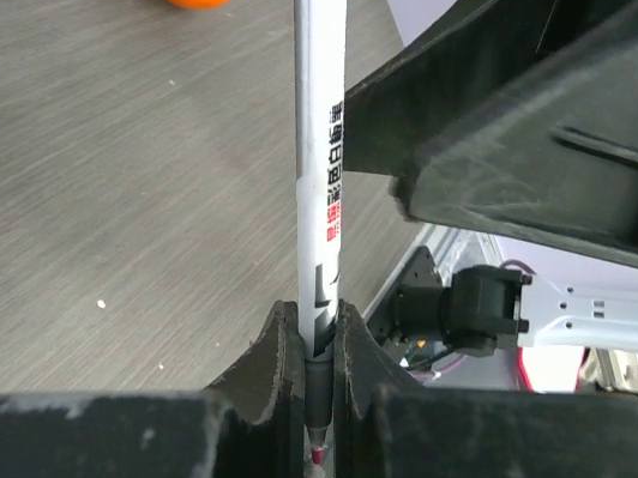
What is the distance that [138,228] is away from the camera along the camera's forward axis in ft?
1.081

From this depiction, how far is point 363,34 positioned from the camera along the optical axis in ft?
1.872

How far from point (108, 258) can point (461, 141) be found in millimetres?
277

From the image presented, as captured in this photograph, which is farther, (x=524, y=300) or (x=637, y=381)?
(x=637, y=381)

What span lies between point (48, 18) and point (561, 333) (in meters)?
0.468

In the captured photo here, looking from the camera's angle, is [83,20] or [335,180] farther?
[83,20]

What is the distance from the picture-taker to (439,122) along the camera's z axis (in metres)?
0.149

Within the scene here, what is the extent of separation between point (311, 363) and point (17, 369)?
0.229m

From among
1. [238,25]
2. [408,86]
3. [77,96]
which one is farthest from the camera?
[238,25]

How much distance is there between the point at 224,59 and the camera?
0.404 m

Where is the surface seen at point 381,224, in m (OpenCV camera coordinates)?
(0.075, -0.017, 0.558)

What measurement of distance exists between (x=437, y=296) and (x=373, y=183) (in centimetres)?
14.9

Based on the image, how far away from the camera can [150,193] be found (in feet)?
1.114

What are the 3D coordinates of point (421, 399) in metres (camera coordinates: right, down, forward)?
(0.008, 0.012, 0.035)

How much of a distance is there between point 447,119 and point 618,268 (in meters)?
0.678

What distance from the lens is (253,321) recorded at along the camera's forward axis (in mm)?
397

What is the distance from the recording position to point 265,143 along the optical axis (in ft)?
1.410

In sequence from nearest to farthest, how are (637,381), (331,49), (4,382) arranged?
1. (331,49)
2. (4,382)
3. (637,381)

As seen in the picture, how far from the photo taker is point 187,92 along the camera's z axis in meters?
0.372

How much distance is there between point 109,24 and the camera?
330 millimetres

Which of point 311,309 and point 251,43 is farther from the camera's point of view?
point 251,43

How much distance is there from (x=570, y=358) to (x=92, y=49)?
3.397 ft

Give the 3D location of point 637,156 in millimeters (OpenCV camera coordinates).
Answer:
(75, -20, 109)
